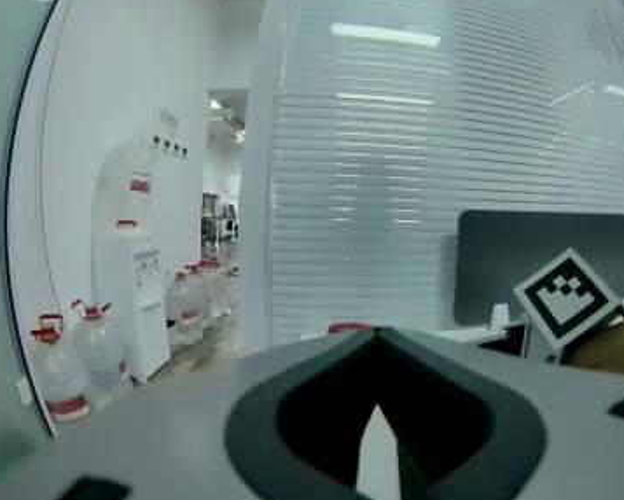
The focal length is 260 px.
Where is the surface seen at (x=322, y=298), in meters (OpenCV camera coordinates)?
(0.020, 0.097, 0.538)

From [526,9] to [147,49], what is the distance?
211.2 centimetres

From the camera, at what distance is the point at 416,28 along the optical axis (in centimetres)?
43.0

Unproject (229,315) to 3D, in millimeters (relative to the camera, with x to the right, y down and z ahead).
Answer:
(-787, 630, 2571)

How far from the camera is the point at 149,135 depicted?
65.34 inches

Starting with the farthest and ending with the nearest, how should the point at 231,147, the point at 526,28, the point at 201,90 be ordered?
the point at 231,147 > the point at 201,90 > the point at 526,28

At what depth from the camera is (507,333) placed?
0.185 m

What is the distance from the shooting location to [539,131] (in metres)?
0.433

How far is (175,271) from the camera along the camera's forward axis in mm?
2156

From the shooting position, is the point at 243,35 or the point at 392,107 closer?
the point at 392,107

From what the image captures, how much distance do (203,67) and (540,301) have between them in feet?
9.559

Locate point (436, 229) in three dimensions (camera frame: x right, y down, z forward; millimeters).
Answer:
(252, -36, 497)

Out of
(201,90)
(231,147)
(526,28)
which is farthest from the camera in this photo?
(231,147)

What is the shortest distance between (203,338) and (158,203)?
41.94 inches

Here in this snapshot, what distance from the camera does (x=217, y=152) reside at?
306.0 centimetres

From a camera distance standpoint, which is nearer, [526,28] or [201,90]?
[526,28]

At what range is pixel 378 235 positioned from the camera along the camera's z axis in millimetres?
510

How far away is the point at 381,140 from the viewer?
0.482m

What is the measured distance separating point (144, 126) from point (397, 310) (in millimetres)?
1937

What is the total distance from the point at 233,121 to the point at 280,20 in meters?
2.679

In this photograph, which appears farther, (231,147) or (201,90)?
(231,147)

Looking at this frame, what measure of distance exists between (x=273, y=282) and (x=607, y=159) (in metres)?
0.933

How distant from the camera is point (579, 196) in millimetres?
443
